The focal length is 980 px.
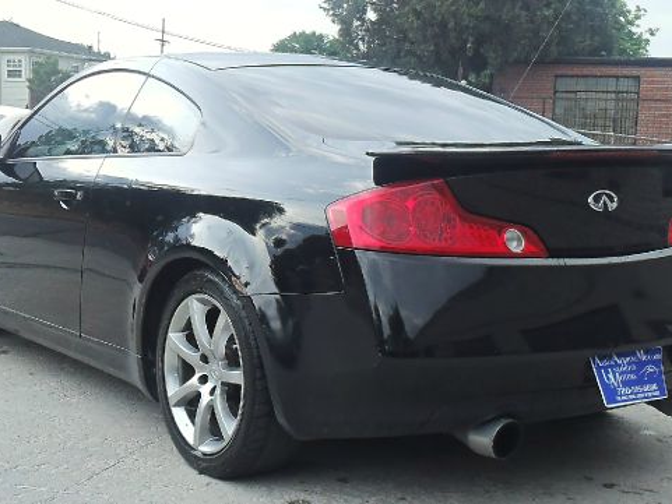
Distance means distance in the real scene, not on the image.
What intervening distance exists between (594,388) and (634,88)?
28.8 meters

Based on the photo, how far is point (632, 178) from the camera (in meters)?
3.21

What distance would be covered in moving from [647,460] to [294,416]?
4.91ft

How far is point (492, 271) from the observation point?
2.91 m

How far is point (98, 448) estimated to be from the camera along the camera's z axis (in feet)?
12.4

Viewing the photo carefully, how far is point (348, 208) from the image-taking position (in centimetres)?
298

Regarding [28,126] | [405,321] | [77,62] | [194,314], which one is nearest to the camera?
[405,321]

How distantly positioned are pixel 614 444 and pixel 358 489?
3.78ft

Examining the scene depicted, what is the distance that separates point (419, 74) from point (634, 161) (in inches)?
63.9

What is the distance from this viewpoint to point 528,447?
12.5 ft

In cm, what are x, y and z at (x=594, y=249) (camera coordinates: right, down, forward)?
(81, -1, 308)

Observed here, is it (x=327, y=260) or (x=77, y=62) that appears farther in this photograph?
(x=77, y=62)

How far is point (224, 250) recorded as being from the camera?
3249 millimetres

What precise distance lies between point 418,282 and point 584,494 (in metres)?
1.06

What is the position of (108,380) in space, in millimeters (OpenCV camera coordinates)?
(-1104, 623, 4756)

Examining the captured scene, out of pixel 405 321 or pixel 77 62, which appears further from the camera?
pixel 77 62

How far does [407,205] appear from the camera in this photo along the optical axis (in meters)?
2.93

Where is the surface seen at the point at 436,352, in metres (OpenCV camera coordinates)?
(0.29, 0.29, 2.87)

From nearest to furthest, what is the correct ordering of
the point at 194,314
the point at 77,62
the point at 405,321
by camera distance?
the point at 405,321
the point at 194,314
the point at 77,62

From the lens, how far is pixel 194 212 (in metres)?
3.45

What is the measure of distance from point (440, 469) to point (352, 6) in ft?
110

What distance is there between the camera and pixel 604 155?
3088 millimetres

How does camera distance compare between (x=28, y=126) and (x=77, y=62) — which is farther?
(x=77, y=62)
